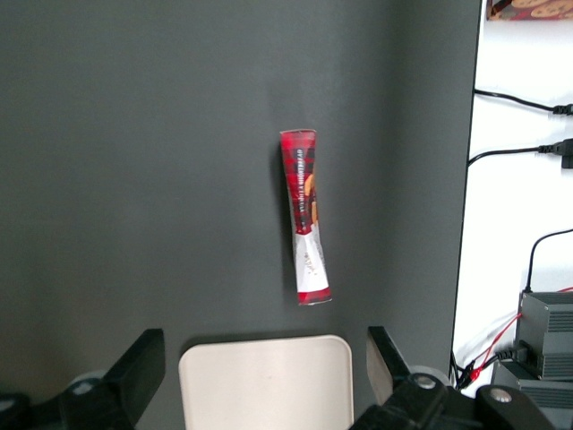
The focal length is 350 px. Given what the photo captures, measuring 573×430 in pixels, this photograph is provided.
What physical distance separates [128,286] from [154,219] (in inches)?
4.38

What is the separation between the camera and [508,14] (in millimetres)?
478

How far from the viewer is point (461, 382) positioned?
0.566 meters

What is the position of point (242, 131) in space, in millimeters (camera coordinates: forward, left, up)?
(499, 68, 127)

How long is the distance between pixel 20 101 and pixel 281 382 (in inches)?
22.13

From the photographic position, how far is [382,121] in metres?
0.505

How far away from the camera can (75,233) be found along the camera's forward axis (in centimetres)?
50.7

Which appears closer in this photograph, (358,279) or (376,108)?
(376,108)

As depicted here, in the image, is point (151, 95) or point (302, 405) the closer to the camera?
point (151, 95)

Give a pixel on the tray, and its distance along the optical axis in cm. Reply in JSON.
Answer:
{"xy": [264, 393], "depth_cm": 55.5}

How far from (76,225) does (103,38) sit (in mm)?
264

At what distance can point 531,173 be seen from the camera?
0.525 meters

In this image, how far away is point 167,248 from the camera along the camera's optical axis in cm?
51.7

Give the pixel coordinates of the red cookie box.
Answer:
[534,10]

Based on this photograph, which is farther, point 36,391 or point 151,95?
point 36,391

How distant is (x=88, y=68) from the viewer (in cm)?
47.7

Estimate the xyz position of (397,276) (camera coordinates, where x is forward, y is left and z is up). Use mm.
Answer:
(540, -168, -88)

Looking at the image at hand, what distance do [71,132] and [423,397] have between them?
0.550 m

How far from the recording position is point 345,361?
21.82 inches
